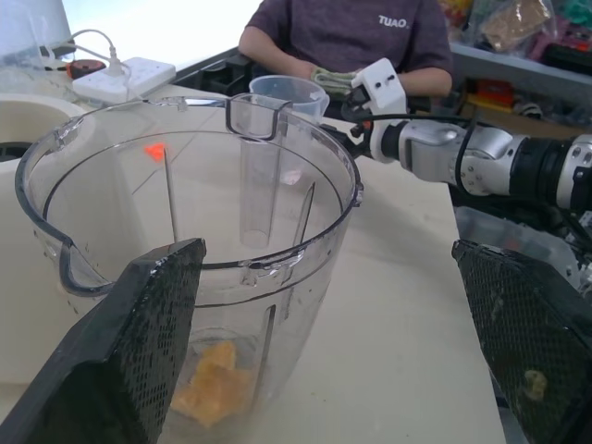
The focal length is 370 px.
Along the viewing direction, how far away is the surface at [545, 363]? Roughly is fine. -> Approx. 6 centimetres
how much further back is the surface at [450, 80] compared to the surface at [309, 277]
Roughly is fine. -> Approx. 83 centimetres
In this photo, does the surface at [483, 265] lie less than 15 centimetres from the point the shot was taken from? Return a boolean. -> True
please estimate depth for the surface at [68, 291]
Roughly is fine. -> Approx. 9 centimetres
